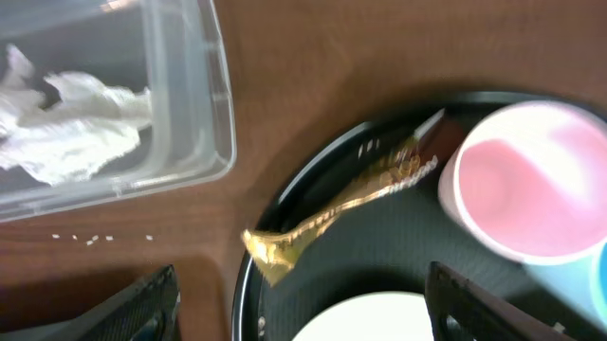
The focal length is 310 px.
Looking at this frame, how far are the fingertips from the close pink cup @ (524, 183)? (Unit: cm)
19.0 cm
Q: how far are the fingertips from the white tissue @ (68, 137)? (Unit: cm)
24.2 cm
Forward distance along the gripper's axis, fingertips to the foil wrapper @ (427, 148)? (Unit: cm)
12.3 cm
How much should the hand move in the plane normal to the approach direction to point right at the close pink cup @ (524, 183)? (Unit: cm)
Right 15.0 cm / down 2.7 cm
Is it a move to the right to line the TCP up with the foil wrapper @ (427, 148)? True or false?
True
